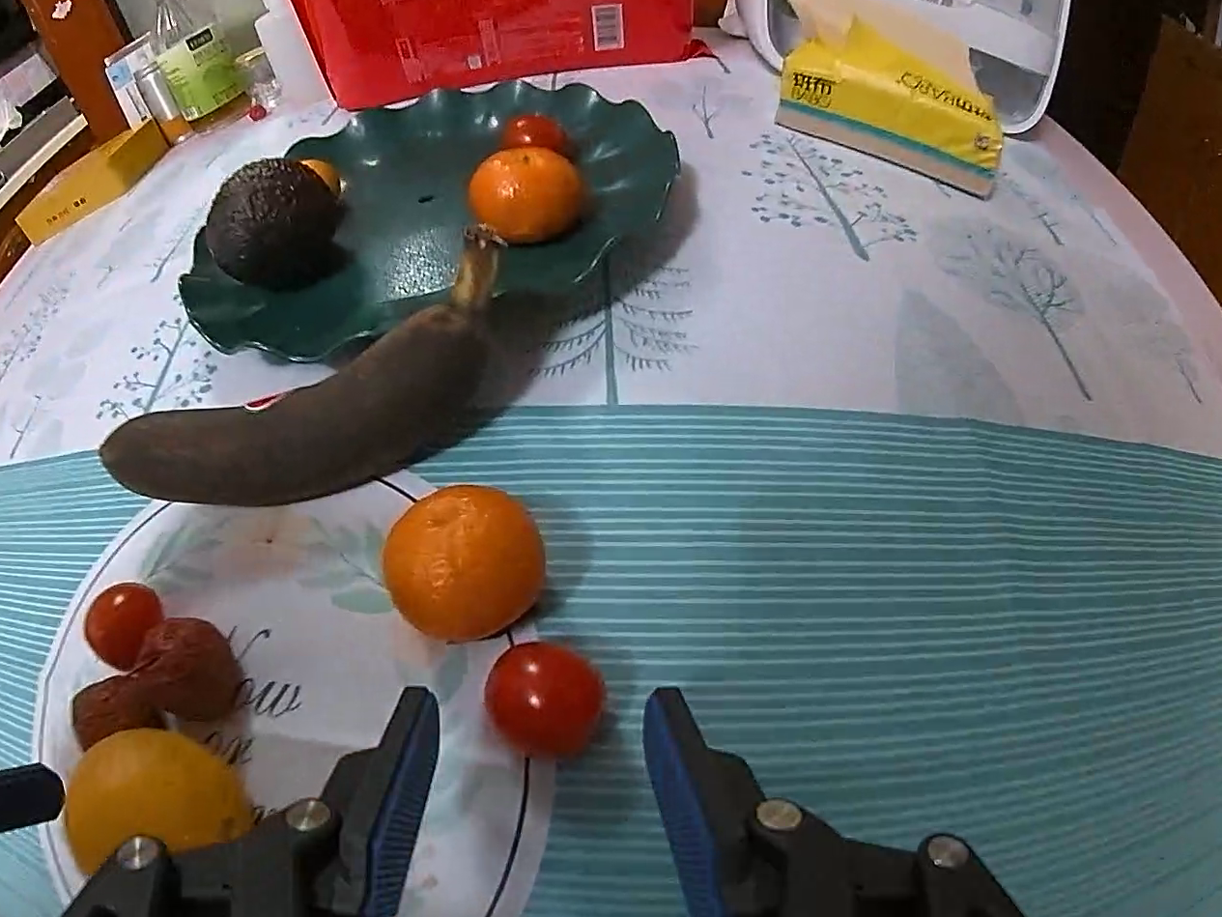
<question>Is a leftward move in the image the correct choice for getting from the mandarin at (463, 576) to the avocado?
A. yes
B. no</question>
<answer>A.</answer>
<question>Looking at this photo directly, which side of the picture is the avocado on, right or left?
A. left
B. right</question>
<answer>A.</answer>
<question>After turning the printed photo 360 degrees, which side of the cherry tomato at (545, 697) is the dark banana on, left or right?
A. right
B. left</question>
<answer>B.</answer>
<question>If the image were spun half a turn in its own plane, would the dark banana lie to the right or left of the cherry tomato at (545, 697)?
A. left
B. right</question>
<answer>B.</answer>
